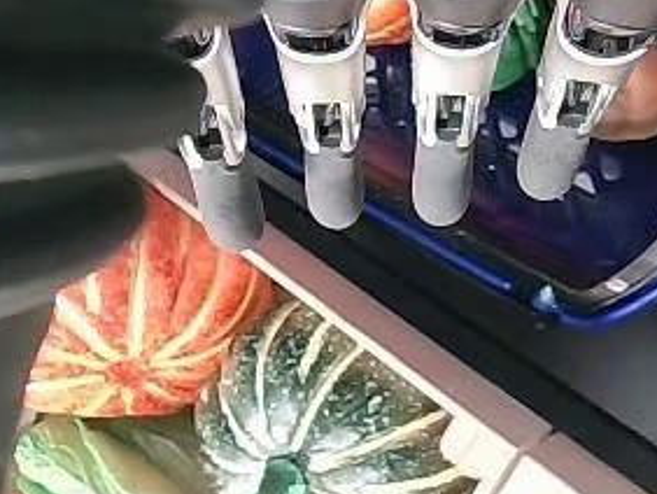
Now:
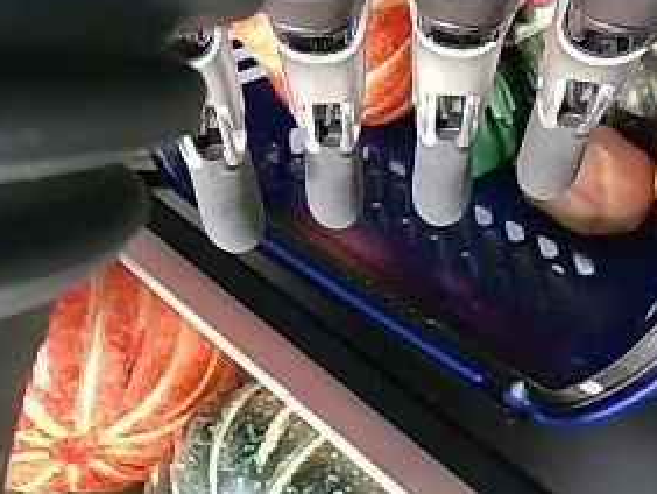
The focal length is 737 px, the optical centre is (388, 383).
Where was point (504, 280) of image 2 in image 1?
hidden
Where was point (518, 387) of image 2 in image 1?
[546, 292]
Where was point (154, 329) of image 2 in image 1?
[195, 255]
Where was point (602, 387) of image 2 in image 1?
[627, 284]
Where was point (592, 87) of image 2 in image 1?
on the gripper
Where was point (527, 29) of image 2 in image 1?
out of view
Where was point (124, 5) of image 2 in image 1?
on the gripper
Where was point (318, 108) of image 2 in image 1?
on the gripper
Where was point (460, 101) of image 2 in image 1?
on the gripper
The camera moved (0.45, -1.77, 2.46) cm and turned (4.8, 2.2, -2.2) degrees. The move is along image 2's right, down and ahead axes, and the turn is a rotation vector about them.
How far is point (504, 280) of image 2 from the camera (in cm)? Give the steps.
In image 1: hidden, so can't triangulate
Depth by eye ≈ 49.7 cm
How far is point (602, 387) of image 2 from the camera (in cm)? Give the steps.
In image 1: (627, 284)
Lens distortion: small
With the camera's turn undone = (627, 284) rotated by (-4.8, -2.2, 2.2) degrees = (597, 356)
Shift in y = 356 - 387 = -31 px
Pixels from centre = 356 - 383 = -27 px
Depth = (focal length × move down - pixels from centre × move ahead) / shift = (737 × (-1.77) - (-27) × 2.46) / (-31) = (-1304.49 - (-66.42)) / (-31) = -1238.07 / (-31) = 39.9 cm
